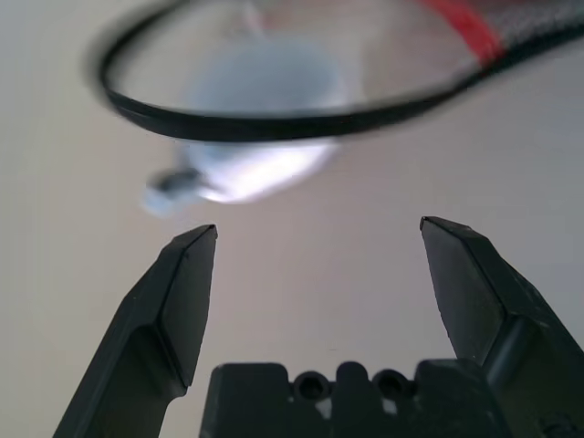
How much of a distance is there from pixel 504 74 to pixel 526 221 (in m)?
0.088

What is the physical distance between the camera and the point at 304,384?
0.211ft

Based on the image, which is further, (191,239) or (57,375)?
(57,375)

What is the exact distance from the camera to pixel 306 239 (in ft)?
0.616

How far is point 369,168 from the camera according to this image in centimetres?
19.6

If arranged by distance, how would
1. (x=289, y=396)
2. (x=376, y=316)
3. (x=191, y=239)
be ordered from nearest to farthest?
(x=289, y=396) → (x=191, y=239) → (x=376, y=316)

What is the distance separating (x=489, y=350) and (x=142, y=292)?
0.080 metres

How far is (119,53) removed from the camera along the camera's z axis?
0.802 ft

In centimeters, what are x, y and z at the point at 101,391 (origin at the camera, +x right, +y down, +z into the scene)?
(-3.4, 3.0, 6.4)

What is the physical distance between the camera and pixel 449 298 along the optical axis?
99 millimetres

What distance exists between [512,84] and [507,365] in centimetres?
18.3

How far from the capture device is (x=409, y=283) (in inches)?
6.92

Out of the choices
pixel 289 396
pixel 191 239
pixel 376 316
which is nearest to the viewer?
pixel 289 396

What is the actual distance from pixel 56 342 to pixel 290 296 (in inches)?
5.01

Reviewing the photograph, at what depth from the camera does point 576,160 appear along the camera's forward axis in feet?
0.602

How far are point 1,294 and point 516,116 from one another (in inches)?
11.97

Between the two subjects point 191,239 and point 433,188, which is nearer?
point 191,239

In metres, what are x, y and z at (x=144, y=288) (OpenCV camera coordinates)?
(-0.035, 0.016, 0.086)

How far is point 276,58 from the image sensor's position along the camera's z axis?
0.222 m

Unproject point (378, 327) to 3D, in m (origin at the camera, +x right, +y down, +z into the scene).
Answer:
(0.041, 0.050, 0.171)

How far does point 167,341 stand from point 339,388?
4.1cm

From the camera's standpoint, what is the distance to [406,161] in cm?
19.6

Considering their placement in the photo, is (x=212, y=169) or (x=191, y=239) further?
(x=212, y=169)
